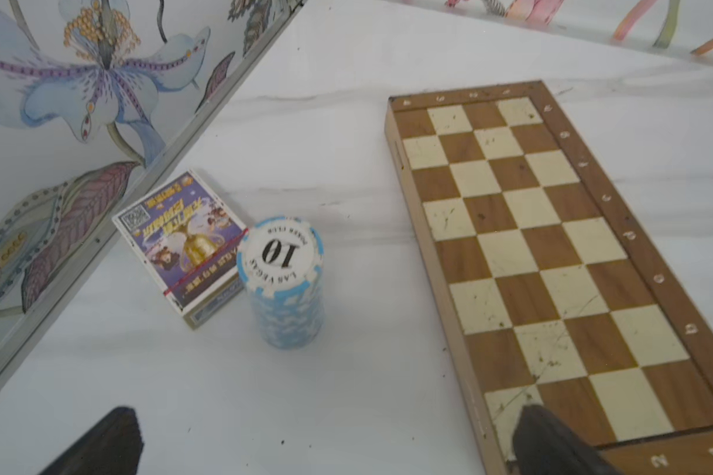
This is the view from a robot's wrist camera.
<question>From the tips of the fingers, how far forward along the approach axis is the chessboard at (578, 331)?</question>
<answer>8.3cm.</answer>
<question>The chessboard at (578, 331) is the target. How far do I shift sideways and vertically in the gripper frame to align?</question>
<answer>Right 12.1cm, down 4.9cm.</answer>
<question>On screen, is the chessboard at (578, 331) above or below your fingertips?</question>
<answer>Above.</answer>
